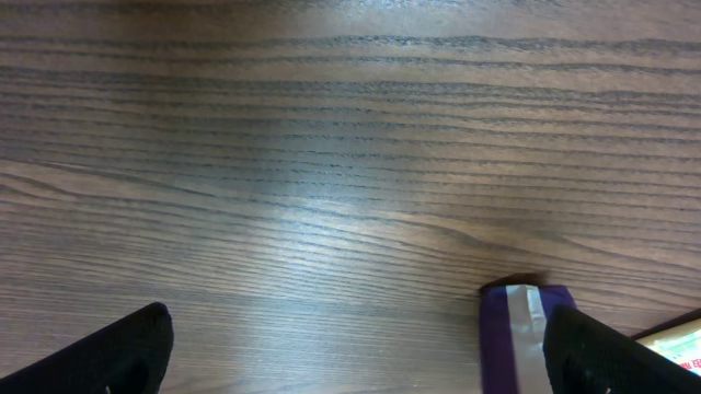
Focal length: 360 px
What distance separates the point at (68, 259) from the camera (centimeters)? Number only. 18.0
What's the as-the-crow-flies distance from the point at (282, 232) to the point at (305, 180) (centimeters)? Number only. 3.4
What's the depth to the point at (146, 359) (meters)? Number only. 0.085
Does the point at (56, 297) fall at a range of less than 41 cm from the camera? Yes.
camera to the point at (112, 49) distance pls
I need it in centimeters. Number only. 12.7
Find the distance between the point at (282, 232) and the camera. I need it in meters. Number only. 0.181
